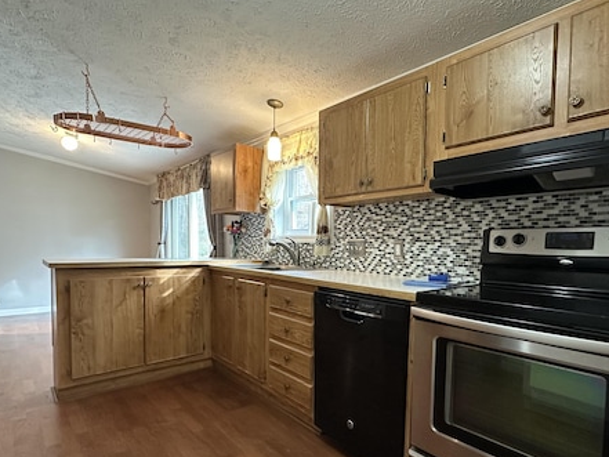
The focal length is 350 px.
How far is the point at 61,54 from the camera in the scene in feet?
9.07

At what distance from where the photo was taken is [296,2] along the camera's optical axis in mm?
1794

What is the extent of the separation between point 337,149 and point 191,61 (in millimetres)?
1151

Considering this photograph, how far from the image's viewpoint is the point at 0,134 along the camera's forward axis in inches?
209

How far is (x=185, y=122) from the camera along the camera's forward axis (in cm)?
369

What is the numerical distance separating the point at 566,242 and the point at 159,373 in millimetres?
2923

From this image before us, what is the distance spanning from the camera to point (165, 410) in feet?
7.54

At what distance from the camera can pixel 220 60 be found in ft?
8.02

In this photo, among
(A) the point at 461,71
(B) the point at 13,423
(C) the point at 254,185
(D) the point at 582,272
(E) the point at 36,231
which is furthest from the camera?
(E) the point at 36,231

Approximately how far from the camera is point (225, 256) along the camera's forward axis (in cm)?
423

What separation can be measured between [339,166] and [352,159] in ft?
0.39

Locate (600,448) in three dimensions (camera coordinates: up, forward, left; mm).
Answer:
(-619, 863, -836)

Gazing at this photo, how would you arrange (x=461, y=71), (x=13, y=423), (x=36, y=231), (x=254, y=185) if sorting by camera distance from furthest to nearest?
(x=36, y=231) → (x=254, y=185) → (x=13, y=423) → (x=461, y=71)

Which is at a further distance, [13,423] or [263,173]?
[263,173]

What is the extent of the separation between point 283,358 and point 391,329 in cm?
92

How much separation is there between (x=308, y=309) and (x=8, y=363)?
3.11 meters

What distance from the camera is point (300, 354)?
2.03 m

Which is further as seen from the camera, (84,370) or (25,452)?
(84,370)

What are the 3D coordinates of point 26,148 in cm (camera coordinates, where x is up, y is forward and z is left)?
(114, 584, 409)

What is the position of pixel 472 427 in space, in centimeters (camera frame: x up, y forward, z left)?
(-72, 115, -61)

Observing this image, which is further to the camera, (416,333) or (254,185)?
(254,185)

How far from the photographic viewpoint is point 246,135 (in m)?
3.85

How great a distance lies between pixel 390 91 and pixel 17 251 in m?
6.25
